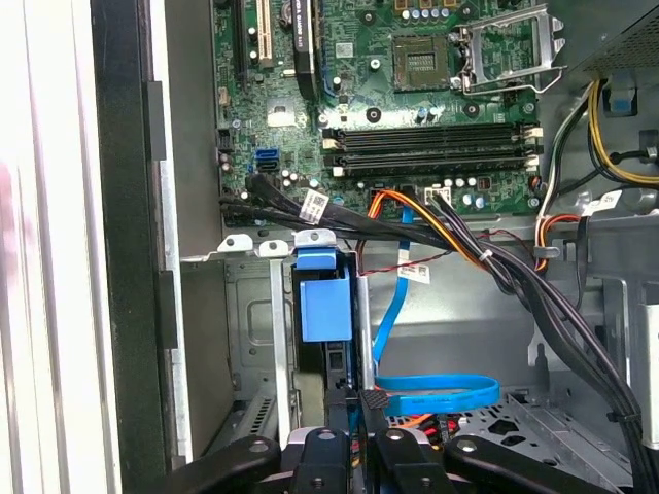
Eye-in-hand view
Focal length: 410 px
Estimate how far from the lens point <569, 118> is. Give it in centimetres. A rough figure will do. 30 centimetres.
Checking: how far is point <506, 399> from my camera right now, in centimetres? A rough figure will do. 33 centimetres.
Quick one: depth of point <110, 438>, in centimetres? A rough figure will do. 34 centimetres.
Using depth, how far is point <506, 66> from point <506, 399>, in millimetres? 263 millimetres.
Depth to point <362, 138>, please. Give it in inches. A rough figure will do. 12 inches.
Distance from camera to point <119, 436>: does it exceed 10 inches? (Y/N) N.
